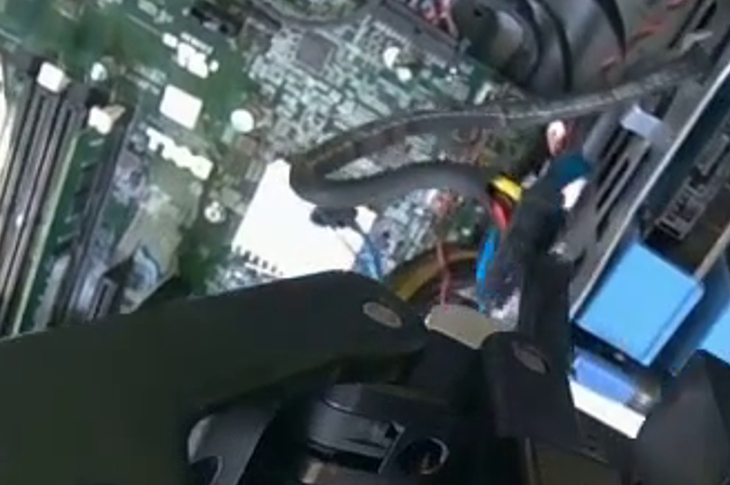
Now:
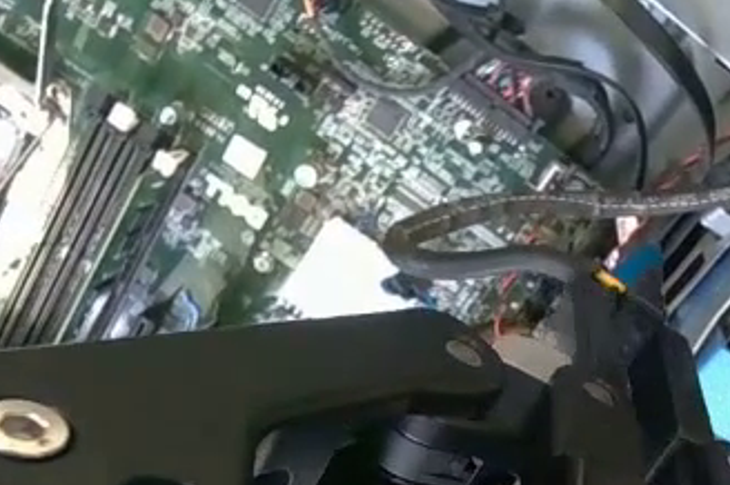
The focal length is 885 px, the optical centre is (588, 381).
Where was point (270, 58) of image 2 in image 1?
[190, 3]
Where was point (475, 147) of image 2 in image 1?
[405, 74]
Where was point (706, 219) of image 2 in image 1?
[625, 120]
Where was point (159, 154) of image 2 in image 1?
[93, 112]
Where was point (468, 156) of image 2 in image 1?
[400, 84]
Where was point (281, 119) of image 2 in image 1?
[211, 64]
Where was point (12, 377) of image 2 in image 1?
on the gripper
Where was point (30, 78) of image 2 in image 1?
out of view
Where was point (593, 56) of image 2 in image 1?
out of view
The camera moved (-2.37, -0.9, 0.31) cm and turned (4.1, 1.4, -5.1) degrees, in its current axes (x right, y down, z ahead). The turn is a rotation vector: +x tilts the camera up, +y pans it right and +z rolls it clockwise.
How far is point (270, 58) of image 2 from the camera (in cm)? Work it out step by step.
In image 1: (190, 3)
Lens distortion: small
With the camera's turn undone = (190, 3) rotated by (-4.1, -1.4, 5.1) degrees = (208, 38)
Shift in x = 208 − 270 = -62 px
Pixels from centre = 208 − 588 = -380 px
Depth = (focal length × move right − pixels from centre × move ahead) / shift = (885 × (-2.37) − (-380) × 0.31) / (-62) = (-2097.45 − (-117.8)) / (-62) = -1979.65 / (-62) = 31.9 cm
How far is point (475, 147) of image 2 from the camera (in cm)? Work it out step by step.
In image 1: (405, 74)
Lens distortion: small
With the camera's turn undone = (405, 74) rotated by (-4.1, -1.4, 5.1) degrees = (412, 126)
Shift in x = 412 − 475 = -63 px
Pixels from centre = 412 − 588 = -176 px
Depth = (focal length × move right − pixels from centre × move ahead) / shift = (885 × (-2.37) − (-176) × 0.31) / (-63) = (-2097.45 − (-54.56)) / (-63) = -2042.89 / (-63) = 32.4 cm
